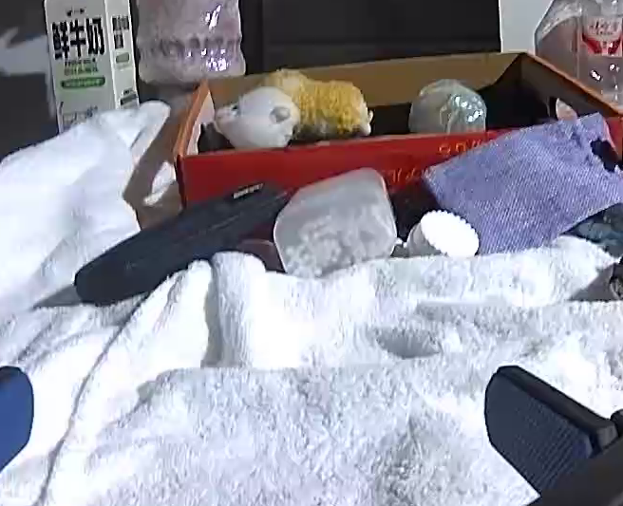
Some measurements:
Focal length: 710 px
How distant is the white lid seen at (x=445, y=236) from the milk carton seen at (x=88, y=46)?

0.464 meters

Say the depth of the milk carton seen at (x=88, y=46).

0.687 meters

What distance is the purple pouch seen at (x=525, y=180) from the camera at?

0.438 meters

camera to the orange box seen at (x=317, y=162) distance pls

0.483 meters

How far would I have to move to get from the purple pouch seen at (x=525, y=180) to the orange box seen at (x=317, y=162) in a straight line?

0.141 meters

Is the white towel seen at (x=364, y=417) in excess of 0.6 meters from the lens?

No

